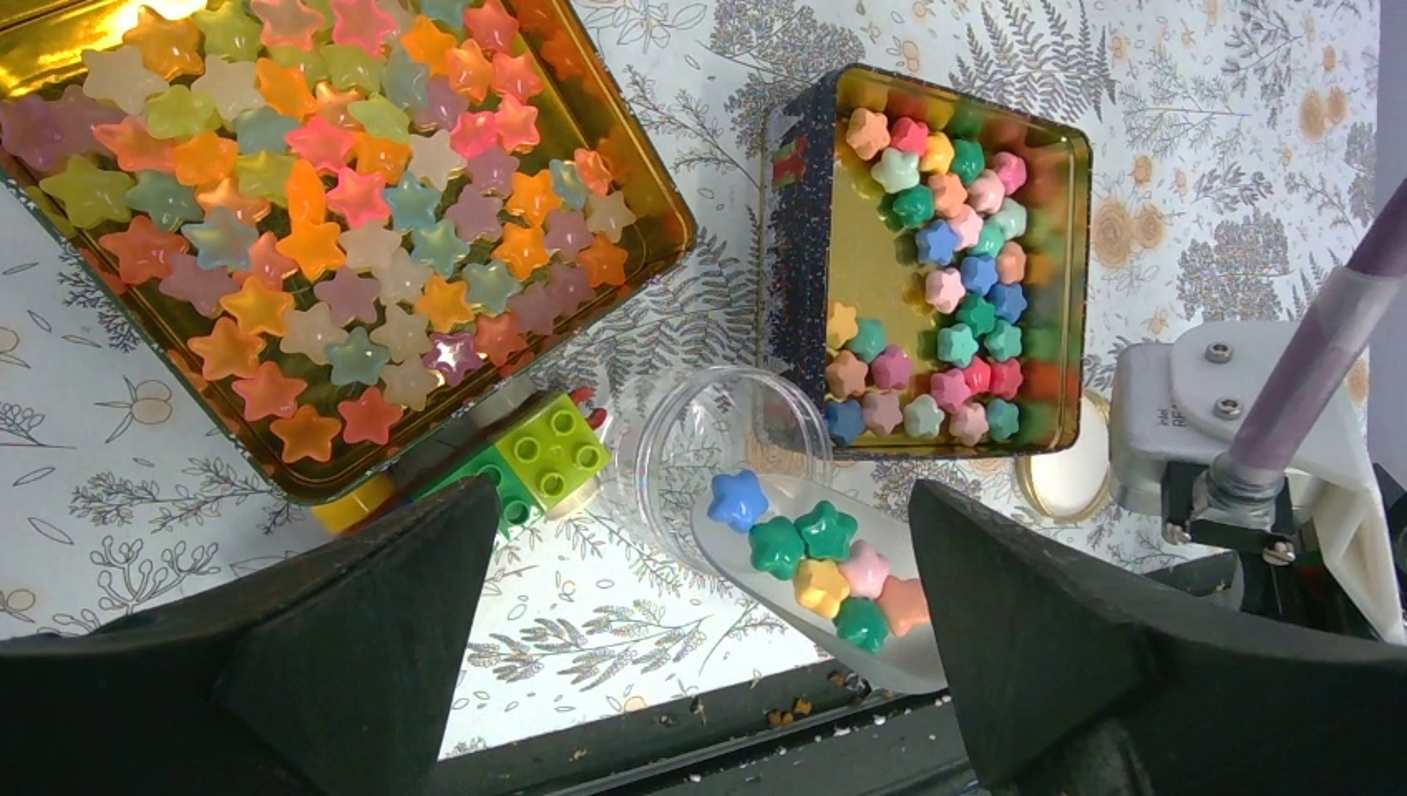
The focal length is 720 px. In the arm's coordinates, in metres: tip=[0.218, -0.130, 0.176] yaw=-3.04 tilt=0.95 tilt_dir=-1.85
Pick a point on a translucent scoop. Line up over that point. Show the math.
Translucent scoop: at (898, 647)
Spot straight below the gripper: (547, 452)
Offset right in the image ≈ 0.110 m
Offset up in the image ≈ -0.068 m
Image right, in the arm's axes = (cos(yaw), sin(yaw)) = (cos(-3.04), sin(-3.04)) = (-0.995, -0.101)
Image up, in the arm's axes = (-sin(yaw), cos(yaw)) = (0.101, -0.995)
Move = offset right × image right + offset up × image up = 0.110 × (-0.995, -0.101) + (-0.068) × (0.101, -0.995) = (-0.116, 0.057) m
Goal = tip + move = (0.218, -0.130) + (-0.116, 0.057) = (0.102, -0.073) m
Distance to move = √((-0.116)² + 0.057²) = 0.129 m
Already lined up (within 0.02 m)? 0.129 ≥ 0.02, so no
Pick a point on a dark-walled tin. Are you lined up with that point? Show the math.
Dark-walled tin: at (793, 249)
Spot straight below the gripper: (547, 452)
Offset right in the image ≈ 0.114 m
Offset up in the image ≈ 0.085 m
Image right, in the arm's axes = (cos(yaw), sin(yaw)) = (cos(-3.04), sin(-3.04)) = (-0.995, -0.101)
Image up, in the arm's axes = (-sin(yaw), cos(yaw)) = (0.101, -0.995)
Move = offset right × image right + offset up × image up = 0.114 × (-0.995, -0.101) + 0.085 × (0.101, -0.995) = (-0.105, -0.096) m
Goal = tip + move = (0.218, -0.130) + (-0.105, -0.096) = (0.113, -0.226) m
Distance to move = √((-0.105)² + (-0.096)²) = 0.142 m
Lined up (within 0.02 m)? 0.142 ≥ 0.02, so no
